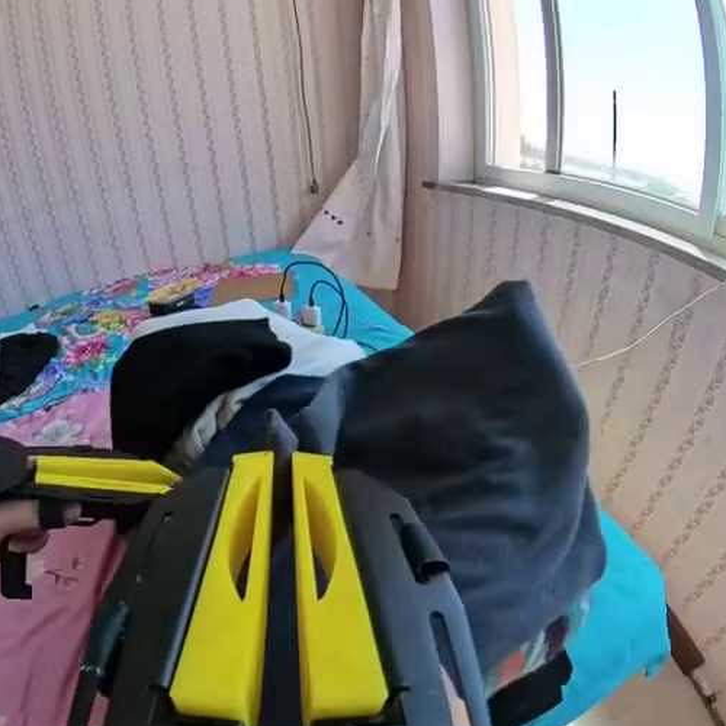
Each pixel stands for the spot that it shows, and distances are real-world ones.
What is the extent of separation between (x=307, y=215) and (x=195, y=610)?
6.586ft

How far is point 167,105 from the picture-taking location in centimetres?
146.5

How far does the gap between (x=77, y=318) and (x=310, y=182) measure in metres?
1.19

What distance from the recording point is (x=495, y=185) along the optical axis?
164.9 cm

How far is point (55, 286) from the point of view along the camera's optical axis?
154.4 cm

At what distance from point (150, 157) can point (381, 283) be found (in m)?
1.18

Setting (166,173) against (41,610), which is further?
(166,173)

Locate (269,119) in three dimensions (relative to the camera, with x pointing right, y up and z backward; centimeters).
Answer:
(-35.8, 109.9, -165.4)

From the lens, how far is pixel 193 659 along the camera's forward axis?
50 millimetres

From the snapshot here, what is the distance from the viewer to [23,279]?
1456 millimetres

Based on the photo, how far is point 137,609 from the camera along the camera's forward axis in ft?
0.18

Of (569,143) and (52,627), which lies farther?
(569,143)

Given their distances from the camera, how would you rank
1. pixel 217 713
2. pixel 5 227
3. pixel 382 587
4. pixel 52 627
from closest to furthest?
pixel 217 713 → pixel 382 587 → pixel 52 627 → pixel 5 227

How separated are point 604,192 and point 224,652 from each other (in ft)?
5.43

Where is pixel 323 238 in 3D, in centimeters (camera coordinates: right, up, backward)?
(-16.2, 55.3, -179.2)

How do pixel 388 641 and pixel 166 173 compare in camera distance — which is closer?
pixel 388 641

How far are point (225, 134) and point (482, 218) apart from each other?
3.662 ft

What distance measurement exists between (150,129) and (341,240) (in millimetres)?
966

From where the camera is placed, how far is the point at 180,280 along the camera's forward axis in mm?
1537

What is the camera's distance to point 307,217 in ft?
6.28

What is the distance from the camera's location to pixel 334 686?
0.05 metres

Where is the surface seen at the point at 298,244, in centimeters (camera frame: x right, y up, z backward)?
(-27.0, 53.0, -178.1)

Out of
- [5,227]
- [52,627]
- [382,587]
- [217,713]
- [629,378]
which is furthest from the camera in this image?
[5,227]
